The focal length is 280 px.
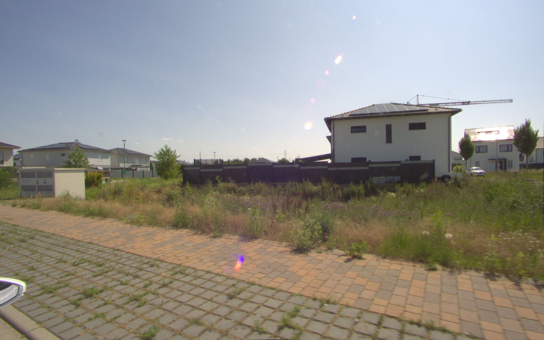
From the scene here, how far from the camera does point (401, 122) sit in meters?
26.2

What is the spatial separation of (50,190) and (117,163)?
2145 inches

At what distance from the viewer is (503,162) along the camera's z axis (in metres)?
51.3

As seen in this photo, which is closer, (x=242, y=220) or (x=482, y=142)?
(x=242, y=220)

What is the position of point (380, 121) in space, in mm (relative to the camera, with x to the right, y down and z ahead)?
(10382, -4982, 26723)

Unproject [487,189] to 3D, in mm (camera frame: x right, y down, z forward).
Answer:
(12045, 794, 15573)

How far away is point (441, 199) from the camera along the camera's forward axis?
48.3ft

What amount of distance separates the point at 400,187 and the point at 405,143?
6.02 meters

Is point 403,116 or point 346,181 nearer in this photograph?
point 346,181

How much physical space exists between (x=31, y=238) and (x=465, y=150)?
50.1 m

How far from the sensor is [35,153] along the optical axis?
54.1 meters

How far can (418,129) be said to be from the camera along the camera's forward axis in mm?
26028

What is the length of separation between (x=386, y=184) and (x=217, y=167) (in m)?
15.6

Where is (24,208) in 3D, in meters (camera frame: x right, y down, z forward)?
(-10.29, 1.31, 11.57)

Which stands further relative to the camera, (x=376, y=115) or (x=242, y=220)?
(x=376, y=115)

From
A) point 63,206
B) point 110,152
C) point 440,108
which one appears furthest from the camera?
point 110,152

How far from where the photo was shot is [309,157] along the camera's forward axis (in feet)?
95.1

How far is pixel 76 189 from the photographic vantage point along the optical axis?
18038 millimetres

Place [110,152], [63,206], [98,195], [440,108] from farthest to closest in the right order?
1. [110,152]
2. [440,108]
3. [98,195]
4. [63,206]

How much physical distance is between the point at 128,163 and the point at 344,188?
61.6m

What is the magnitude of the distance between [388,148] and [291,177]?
9.76 meters

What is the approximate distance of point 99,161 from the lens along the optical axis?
2249 inches

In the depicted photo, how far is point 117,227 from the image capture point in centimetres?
722
